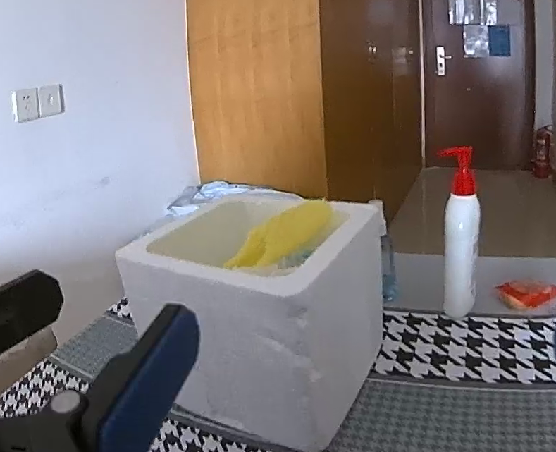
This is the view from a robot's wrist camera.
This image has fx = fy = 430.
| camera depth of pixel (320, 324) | 29cm |
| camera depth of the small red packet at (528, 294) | 45cm |
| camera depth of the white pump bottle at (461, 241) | 44cm |
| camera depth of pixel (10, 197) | 105cm |
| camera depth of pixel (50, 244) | 120cm |
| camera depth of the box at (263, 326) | 29cm |
